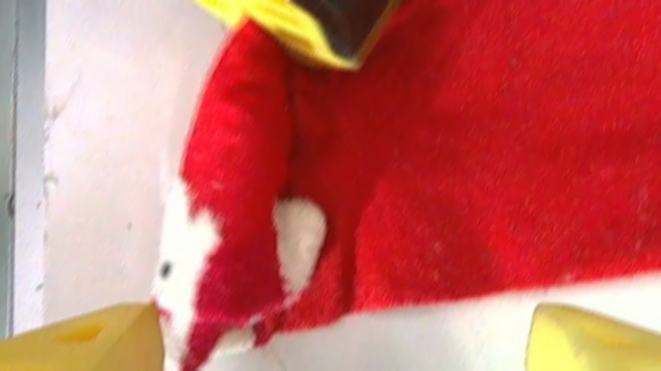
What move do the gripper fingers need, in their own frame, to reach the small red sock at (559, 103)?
To get to the small red sock at (559, 103): 5.2 cm to the right, 0.9 cm up and 6.5 cm forward.
